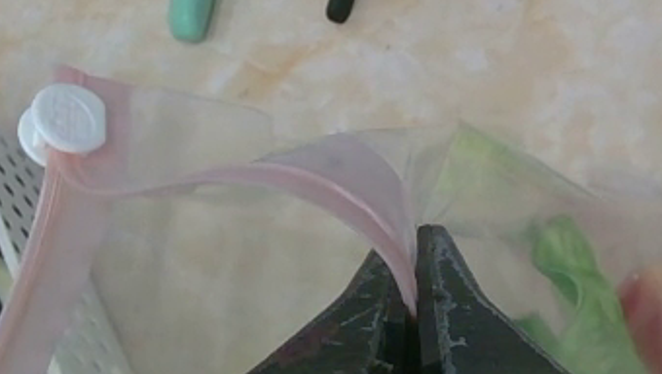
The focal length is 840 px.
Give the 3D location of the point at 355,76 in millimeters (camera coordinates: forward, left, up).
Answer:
(466, -15, 61)

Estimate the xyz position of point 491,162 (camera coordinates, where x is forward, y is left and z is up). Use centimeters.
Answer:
(41.1, -8.0, 1.2)

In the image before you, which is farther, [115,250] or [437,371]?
[115,250]

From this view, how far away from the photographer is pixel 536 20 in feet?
1.44

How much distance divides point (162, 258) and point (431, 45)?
0.18 meters

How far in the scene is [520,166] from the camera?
1.338 ft

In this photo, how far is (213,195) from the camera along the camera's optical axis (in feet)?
1.55

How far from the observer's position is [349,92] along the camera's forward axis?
464 millimetres

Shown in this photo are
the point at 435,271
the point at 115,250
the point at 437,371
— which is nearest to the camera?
the point at 437,371

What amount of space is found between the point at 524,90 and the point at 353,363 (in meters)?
0.36

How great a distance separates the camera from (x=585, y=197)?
0.39m

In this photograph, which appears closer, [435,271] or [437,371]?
[437,371]

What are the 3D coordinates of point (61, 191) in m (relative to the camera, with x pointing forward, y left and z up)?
(0.170, 0.051, -0.001)

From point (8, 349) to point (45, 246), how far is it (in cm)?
2.1

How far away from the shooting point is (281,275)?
439mm

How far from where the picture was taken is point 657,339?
13.62 inches

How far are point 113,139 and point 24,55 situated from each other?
0.42 m

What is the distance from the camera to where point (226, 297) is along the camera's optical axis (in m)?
0.45

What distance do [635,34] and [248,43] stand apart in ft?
0.73

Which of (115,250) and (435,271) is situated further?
(115,250)

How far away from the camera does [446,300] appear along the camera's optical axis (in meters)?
0.11

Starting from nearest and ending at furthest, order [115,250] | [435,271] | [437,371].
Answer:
1. [437,371]
2. [435,271]
3. [115,250]

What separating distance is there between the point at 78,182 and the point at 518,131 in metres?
0.29
